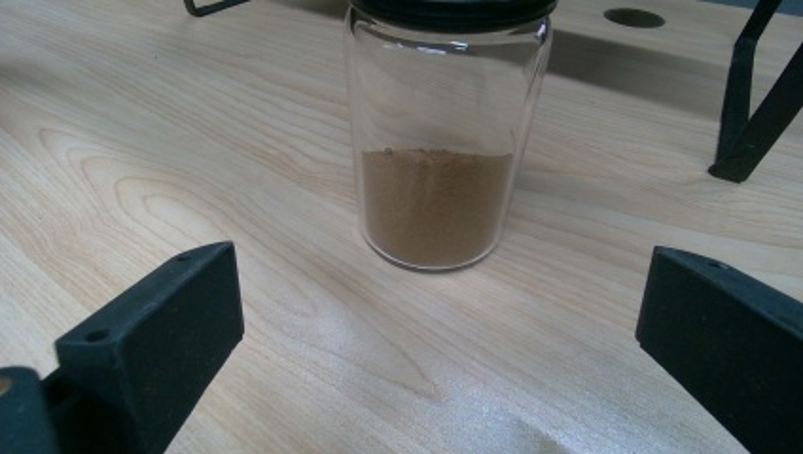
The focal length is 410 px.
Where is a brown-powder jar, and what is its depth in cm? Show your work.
Pixel: (446, 142)
Edges: (351, 136), (525, 136)
Apparent span = 525 - 351 = 174 px
Actual span ≈ 4.4 cm
Depth = focal length × actual span / apparent span = 410 × 4.4 / 174 = 10.4 cm
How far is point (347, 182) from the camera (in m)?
0.16
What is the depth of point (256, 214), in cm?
14.4
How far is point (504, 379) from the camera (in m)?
0.10
